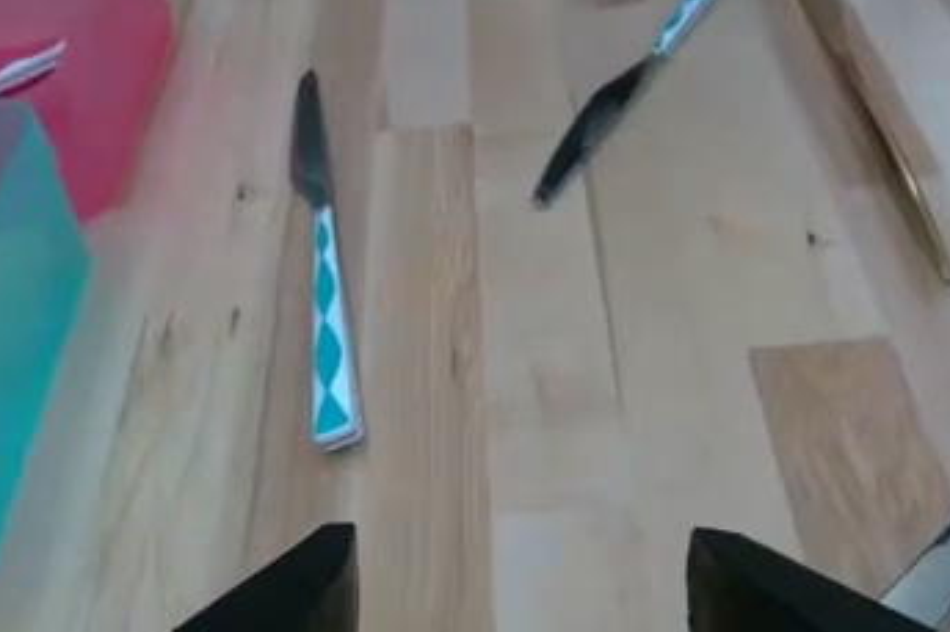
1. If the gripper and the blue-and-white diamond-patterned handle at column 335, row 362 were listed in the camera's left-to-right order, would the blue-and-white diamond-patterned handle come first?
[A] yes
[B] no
[A]
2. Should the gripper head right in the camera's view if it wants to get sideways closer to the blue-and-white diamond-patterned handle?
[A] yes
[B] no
[B]
